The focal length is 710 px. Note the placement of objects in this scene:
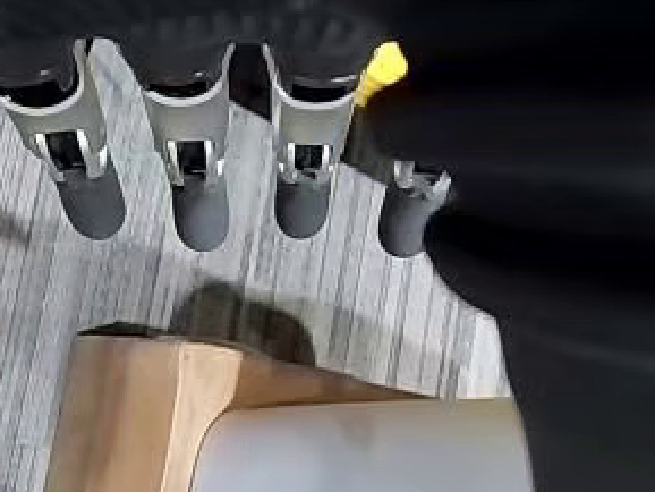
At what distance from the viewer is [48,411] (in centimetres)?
52.4

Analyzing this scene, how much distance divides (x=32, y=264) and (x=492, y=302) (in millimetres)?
532

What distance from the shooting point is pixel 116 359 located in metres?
0.486

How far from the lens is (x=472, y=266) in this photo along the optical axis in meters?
0.069

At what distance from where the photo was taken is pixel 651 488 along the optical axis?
2.43 inches

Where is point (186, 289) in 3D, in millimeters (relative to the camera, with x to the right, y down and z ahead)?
(-129, 39, 644)

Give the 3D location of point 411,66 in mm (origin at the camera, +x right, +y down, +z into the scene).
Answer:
(7, -16, 70)

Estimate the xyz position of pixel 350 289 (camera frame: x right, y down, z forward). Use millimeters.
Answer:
(25, 51, 829)

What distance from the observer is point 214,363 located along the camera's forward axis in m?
0.446

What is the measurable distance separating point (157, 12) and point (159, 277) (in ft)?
1.833

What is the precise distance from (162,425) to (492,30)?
15.78 inches

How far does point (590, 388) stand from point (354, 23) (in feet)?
0.160

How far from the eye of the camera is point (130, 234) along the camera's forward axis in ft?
2.000

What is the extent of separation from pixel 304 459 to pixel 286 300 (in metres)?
0.395

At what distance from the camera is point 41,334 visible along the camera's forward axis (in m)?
0.534

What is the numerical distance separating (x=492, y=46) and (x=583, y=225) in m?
0.016

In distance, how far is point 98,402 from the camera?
48.8 centimetres

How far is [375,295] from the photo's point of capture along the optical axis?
33.99 inches
